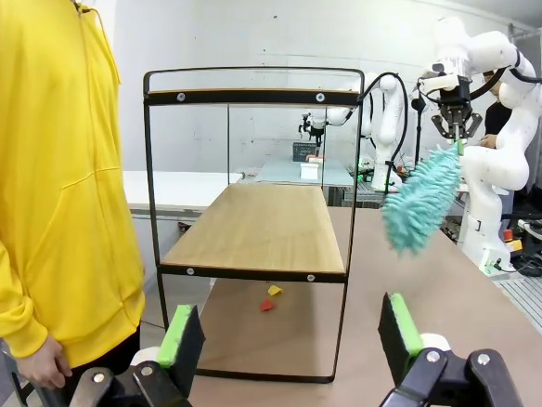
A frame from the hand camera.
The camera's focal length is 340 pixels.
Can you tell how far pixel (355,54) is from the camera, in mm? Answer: It's roughly 3388 mm from the lens.
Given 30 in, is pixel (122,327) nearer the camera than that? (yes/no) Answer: Yes
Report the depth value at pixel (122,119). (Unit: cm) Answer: I'd estimate 192.2 cm.
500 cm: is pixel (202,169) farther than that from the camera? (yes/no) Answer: No
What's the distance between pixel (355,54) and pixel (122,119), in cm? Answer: It's about 262.5 cm.
